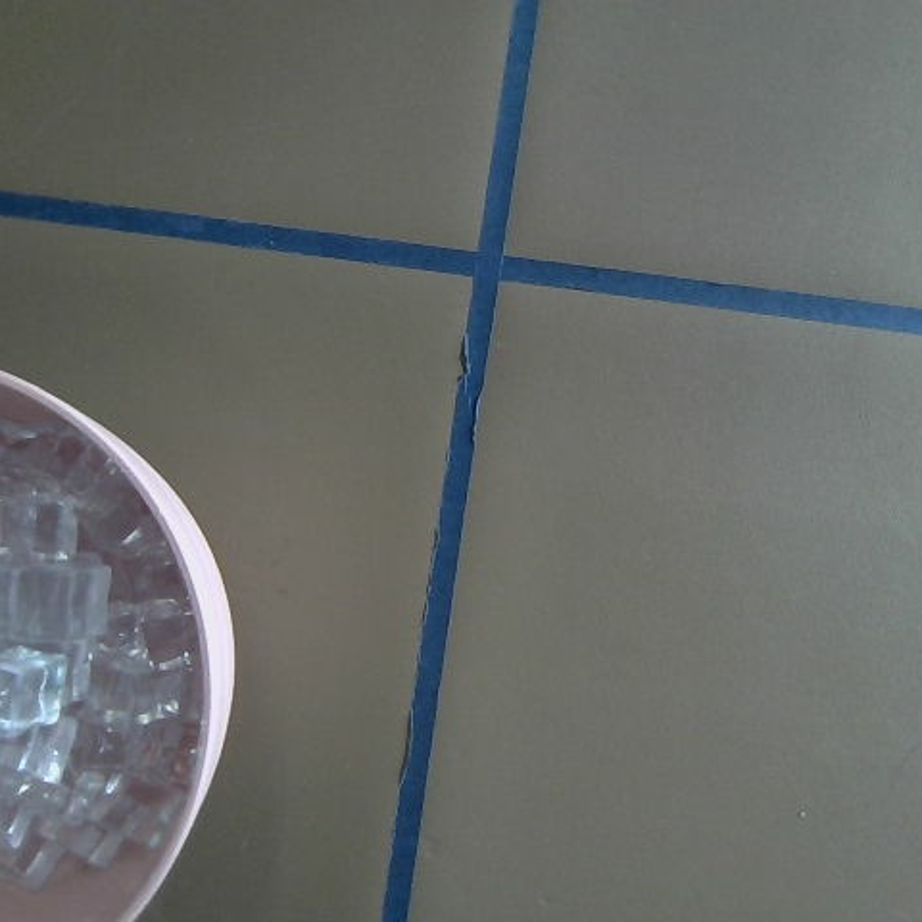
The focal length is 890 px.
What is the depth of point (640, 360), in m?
0.354
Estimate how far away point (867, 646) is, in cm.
34.9
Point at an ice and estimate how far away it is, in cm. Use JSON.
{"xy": [12, 686], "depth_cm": 29.4}
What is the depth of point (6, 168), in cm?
36.4
